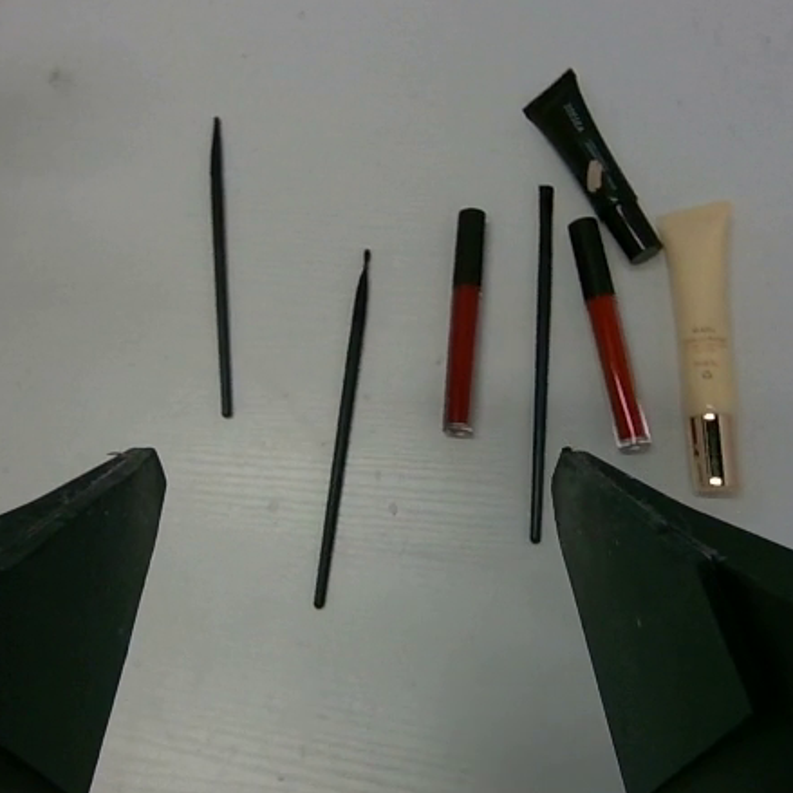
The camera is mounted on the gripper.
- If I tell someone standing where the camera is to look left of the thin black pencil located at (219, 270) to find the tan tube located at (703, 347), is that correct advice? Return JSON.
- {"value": "no"}
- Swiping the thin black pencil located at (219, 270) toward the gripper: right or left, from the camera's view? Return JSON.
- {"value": "right"}
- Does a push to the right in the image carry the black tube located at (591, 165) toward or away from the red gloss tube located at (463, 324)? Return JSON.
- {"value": "away from"}
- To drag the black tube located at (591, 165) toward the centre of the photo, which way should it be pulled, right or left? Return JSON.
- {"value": "left"}
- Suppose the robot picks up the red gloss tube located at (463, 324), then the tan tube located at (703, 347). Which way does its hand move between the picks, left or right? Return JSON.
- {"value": "right"}
